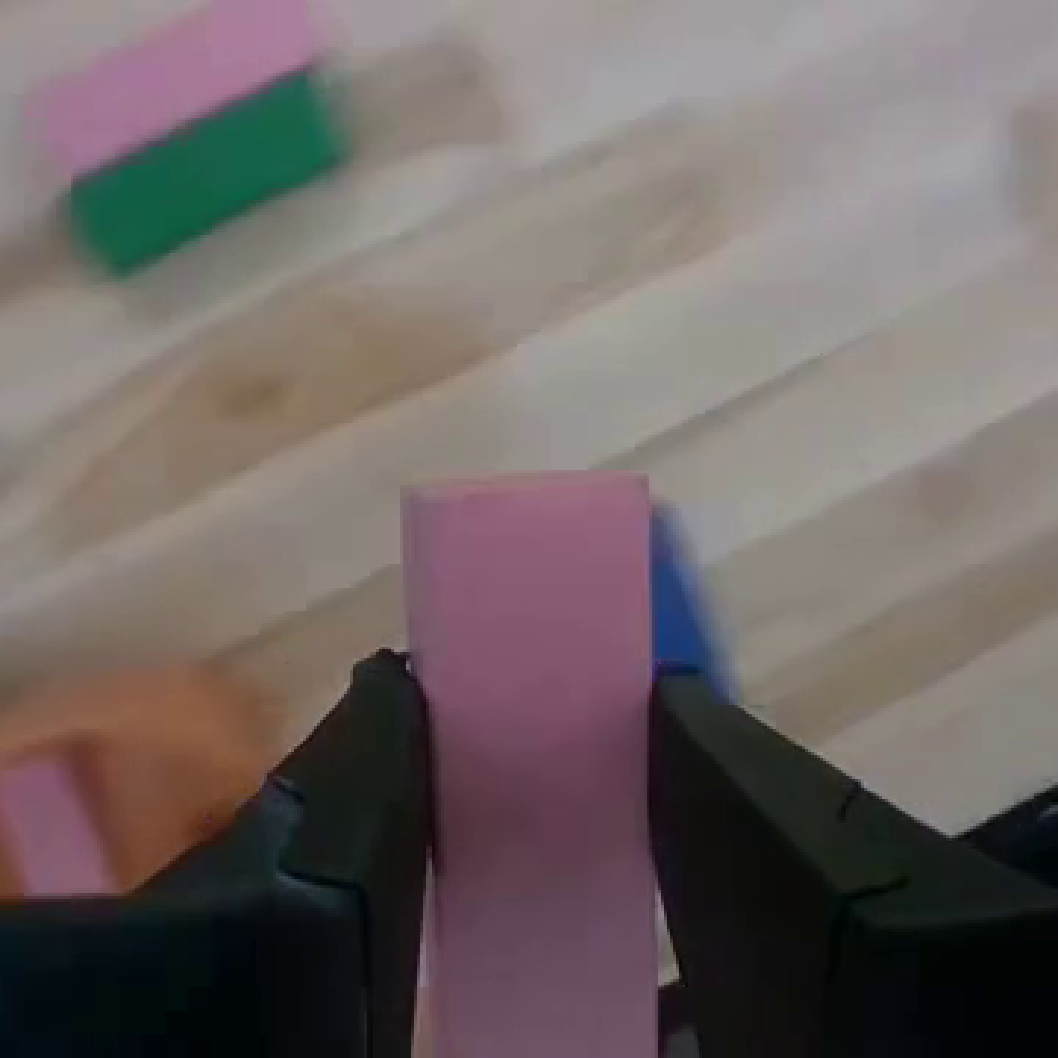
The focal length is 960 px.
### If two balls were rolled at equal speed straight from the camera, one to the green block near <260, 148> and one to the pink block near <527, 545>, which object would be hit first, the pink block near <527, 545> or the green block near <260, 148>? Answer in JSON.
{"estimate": "the pink block"}

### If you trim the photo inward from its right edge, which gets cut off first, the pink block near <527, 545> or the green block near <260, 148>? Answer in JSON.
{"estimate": "the pink block"}

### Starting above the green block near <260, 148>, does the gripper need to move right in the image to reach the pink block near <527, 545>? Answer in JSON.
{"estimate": "yes"}

